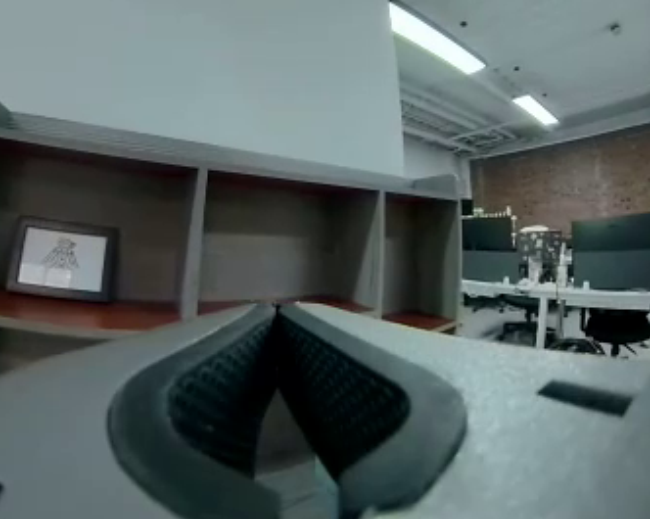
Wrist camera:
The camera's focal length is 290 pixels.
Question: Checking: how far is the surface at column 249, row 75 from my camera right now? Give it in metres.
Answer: about 0.474 m

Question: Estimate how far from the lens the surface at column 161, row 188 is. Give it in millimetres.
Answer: about 409 mm

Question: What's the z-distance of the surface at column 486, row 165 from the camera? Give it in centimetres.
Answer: about 531.6 cm

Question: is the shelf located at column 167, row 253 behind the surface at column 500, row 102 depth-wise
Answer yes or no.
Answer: no

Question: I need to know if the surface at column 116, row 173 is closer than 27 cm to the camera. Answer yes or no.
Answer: no

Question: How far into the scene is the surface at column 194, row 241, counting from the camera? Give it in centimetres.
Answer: about 33.9 cm

